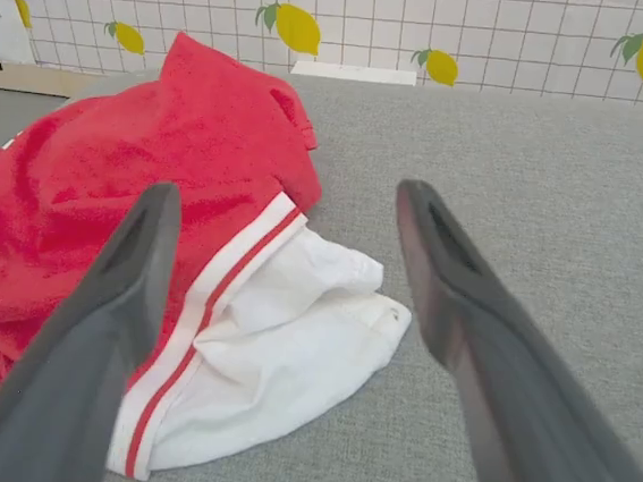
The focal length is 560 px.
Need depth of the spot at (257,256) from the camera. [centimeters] 23.8 cm
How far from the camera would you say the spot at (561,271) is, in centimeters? 30.3 cm
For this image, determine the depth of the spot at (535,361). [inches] 3.8 in
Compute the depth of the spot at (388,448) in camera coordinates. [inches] 9.3 in
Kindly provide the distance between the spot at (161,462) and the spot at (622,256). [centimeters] 24.9 cm
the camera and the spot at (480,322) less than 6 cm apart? no
